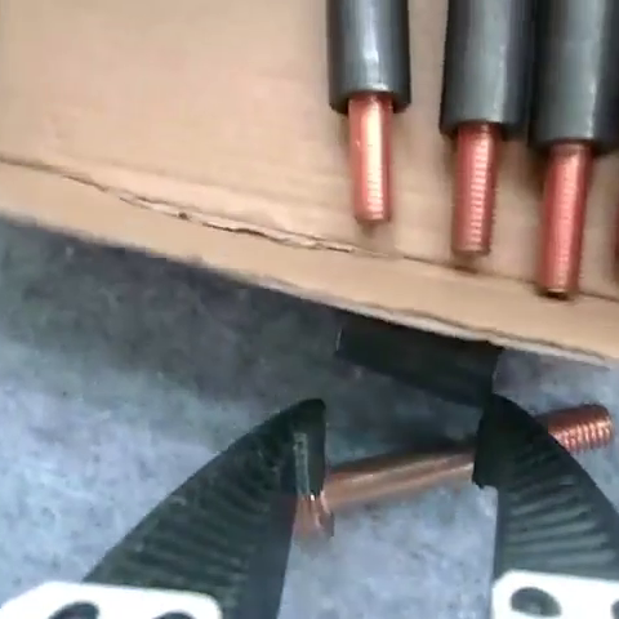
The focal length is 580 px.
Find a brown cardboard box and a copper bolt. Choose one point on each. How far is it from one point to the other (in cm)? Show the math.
Brown cardboard box: at (168, 128), depth ≈ 14.3 cm
Copper bolt: at (477, 141), depth ≈ 12.3 cm
Difference across the image ≈ 7.2 cm
Depth difference = 14.3 - 12.3 = 2.0 cm
Distance = √(difference across the image² + depth difference²) = √(7.2² + 2.0²) = 7.5 cm
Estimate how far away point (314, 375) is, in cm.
14.5
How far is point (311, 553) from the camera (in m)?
0.14
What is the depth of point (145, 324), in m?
0.15
